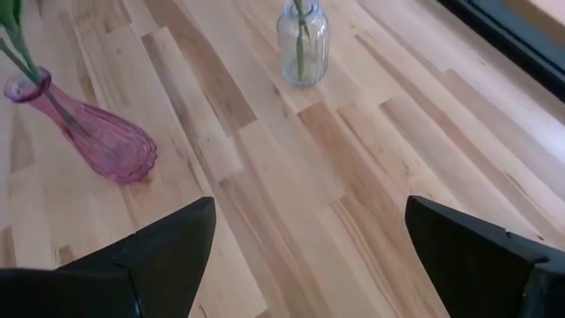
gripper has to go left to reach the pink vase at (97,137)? Yes
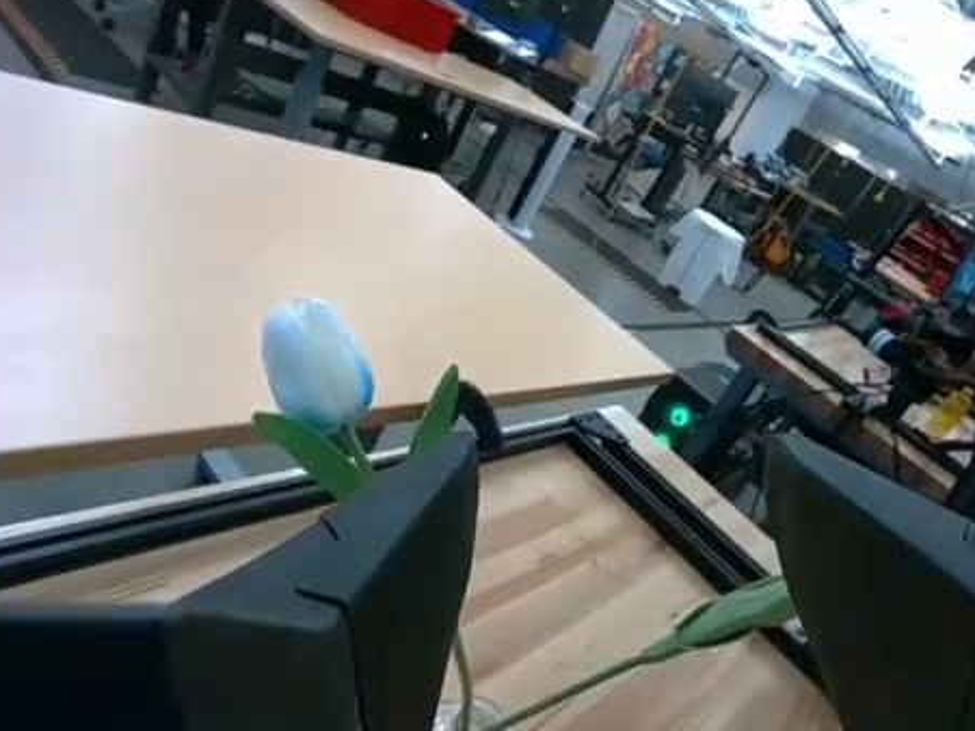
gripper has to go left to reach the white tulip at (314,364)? Yes
